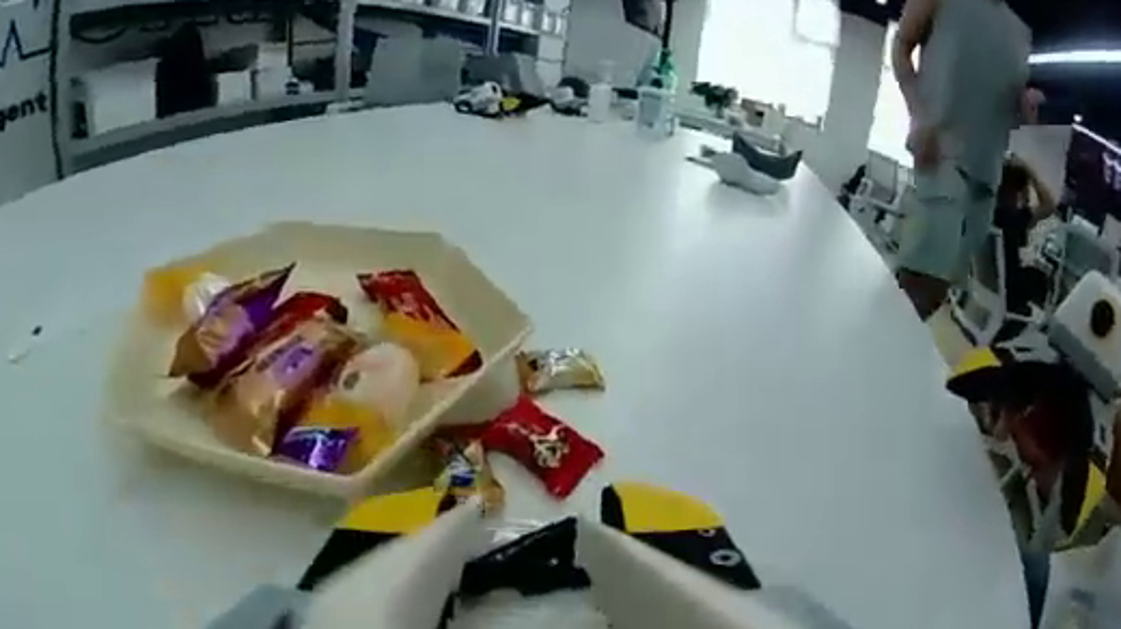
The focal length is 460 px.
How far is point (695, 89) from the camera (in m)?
3.42
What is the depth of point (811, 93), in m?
4.26
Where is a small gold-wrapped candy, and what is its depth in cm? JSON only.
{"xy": [563, 367], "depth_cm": 21.5}
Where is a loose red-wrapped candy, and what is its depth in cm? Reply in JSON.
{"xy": [544, 442], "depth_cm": 16.5}
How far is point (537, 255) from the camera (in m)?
0.35
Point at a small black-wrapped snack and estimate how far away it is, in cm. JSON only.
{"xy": [516, 554], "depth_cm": 12.4}
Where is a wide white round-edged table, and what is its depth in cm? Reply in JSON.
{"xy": [759, 395], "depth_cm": 22.6}
